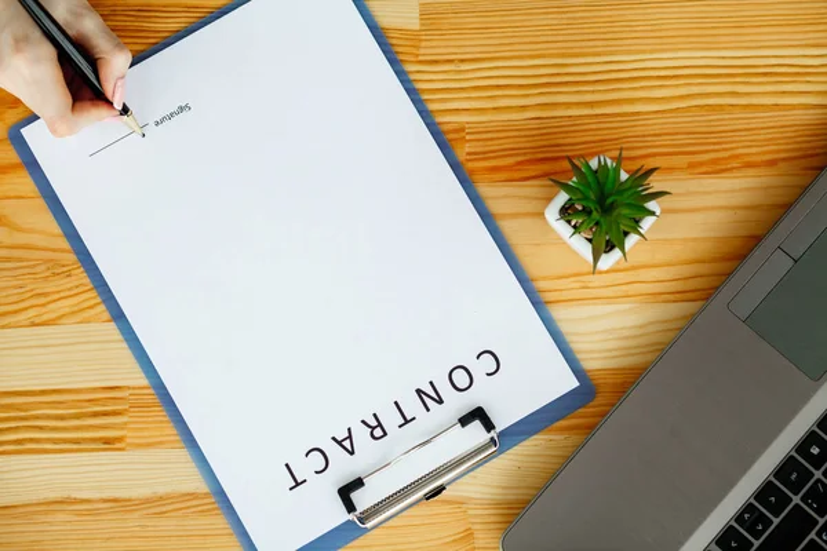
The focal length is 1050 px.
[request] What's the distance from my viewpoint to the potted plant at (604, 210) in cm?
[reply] 57 cm.
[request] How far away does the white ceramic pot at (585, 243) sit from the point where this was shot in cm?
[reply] The white ceramic pot at (585, 243) sits about 59 cm away.
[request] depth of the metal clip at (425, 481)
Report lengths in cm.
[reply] 59 cm, roughly.
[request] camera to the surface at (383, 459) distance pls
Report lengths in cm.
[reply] 60 cm, roughly.
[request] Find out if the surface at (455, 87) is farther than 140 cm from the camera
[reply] No
